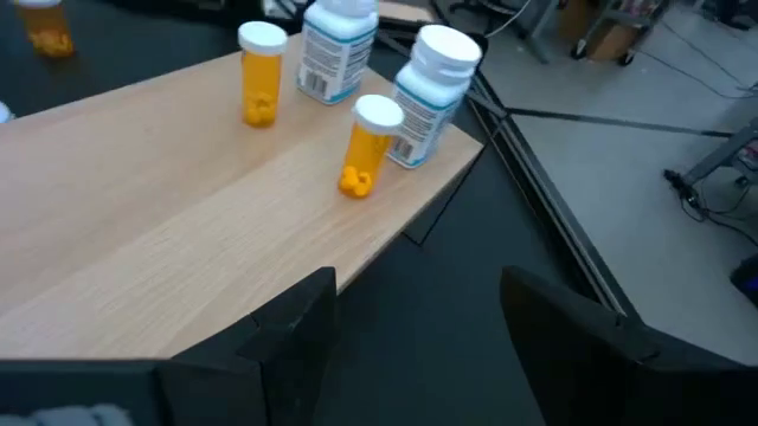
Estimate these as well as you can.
What do the fingertips have to move, sideways, up/down and forward/back, to reach the white-capped bottle at x=432, y=81 (cm)?
Answer:
2.0 cm to the right, 5.0 cm up, 14.6 cm forward
Compute the x-y correction (end-effector frame, no approach) needed to point the gripper at the small orange bottle at x=377, y=111. In cm, please.
Answer:
1.3 cm to the left, 3.5 cm up
How do I get my jaws over to the small round white bottle cap at x=262, y=37? Need all three directions. In cm, please.
Answer:
7.8 cm to the left, 7.4 cm up, 14.2 cm forward
In the approach direction, what's the distance between the fingertips and the small orange bottle at x=377, y=111 (cm)?
Answer:
about 11.1 cm
